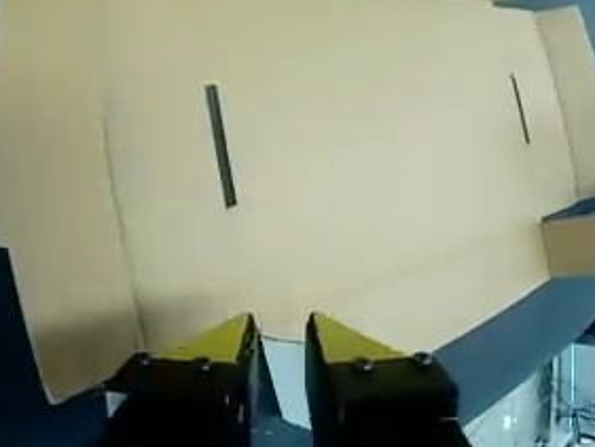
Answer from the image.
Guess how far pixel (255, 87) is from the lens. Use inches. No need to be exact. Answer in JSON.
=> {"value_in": 6}
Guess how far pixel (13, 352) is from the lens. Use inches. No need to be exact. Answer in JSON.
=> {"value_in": 5}
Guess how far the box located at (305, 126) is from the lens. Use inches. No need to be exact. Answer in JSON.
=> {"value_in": 7}
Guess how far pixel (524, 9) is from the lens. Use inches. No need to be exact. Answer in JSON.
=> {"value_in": 10}
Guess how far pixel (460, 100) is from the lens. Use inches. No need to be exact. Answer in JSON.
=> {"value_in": 9}
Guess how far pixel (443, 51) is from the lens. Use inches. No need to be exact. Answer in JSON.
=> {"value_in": 8}
